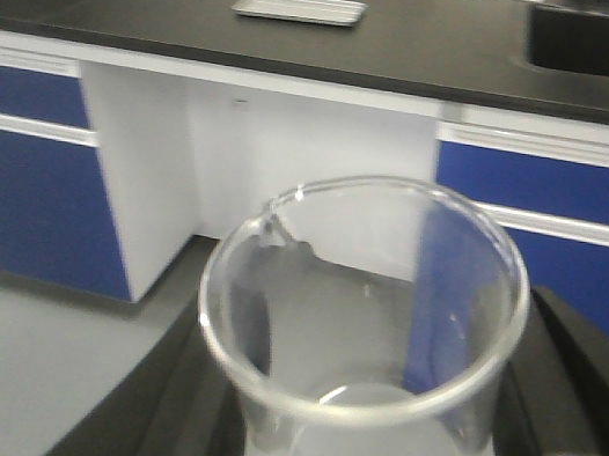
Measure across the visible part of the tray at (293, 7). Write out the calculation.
Physical size ≈ 25.2 cm
Opposite edges: (238, 1), (361, 15)
Apparent size = √((361 − 238)² + (15 − 1)²) = 124 px
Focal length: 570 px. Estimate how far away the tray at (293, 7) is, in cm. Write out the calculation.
Depth = focal length × physical size ÷ apparent size = 570 × 25.2 ÷ 124 = 115.8 cm
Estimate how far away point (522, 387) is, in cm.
8.8
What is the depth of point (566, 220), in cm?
95.2
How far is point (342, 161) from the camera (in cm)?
142.1
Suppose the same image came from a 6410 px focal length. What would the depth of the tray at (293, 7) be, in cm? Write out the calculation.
Depth = focal length × physical size ÷ apparent size = 6410 × 25.2 ÷ 124 = 1302.7 cm
